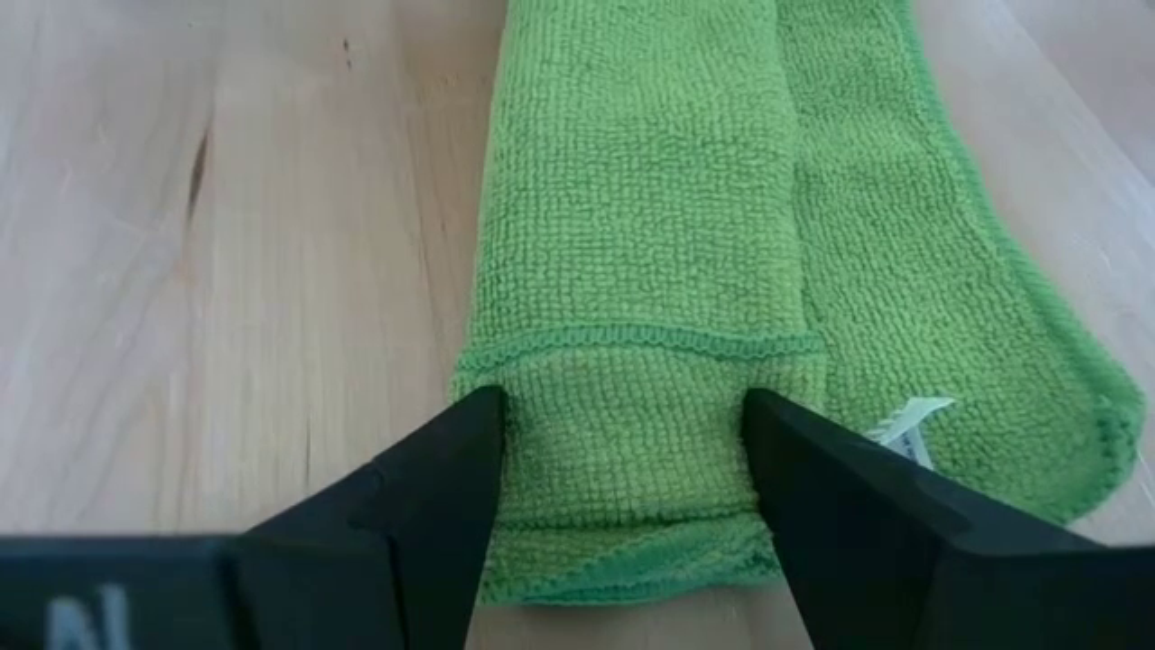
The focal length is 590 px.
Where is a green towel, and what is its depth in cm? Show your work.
Position in the image: (632, 271)
Opposite edges: (475, 302), (1063, 302)
Apparent size = 1063 - 475 = 588 px
Physical size ~ 12.5 cm
Depth = focal length * physical size / apparent size = 590 * 12.5 / 588 = 12.5 cm
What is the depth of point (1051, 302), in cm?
12.4
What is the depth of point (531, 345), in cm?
11.2
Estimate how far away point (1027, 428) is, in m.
0.114
